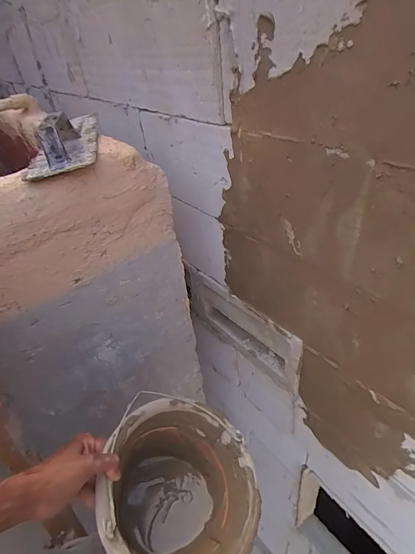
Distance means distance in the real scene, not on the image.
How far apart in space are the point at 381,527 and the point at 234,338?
560mm

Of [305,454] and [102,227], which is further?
[305,454]

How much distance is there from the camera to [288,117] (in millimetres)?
478

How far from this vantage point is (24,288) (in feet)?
1.840

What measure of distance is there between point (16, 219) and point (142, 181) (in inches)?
8.27

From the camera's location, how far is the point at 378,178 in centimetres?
42.0

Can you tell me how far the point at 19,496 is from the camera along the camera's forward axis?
41.7 cm

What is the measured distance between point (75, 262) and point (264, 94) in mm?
414

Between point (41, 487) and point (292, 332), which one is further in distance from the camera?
point (292, 332)

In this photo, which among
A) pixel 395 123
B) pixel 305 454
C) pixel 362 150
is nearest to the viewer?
pixel 395 123

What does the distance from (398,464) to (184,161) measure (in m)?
0.755

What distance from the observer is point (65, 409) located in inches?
29.32

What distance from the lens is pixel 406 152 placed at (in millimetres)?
382

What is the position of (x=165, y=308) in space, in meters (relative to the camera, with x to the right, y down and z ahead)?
(-0.096, 0.070, 0.759)

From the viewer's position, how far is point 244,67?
1.662ft

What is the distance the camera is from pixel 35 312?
1.938 ft

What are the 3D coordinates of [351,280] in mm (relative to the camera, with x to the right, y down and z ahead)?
(226, 6, 526)

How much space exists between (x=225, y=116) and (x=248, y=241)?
24.2cm

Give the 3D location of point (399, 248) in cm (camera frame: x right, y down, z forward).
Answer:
(25.3, -3.8, 44.1)

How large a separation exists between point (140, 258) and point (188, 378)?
44.8 cm

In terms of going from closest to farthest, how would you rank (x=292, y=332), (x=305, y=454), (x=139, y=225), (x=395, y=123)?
(x=395, y=123)
(x=139, y=225)
(x=292, y=332)
(x=305, y=454)

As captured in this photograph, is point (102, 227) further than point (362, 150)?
Yes

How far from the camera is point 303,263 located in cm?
59.8
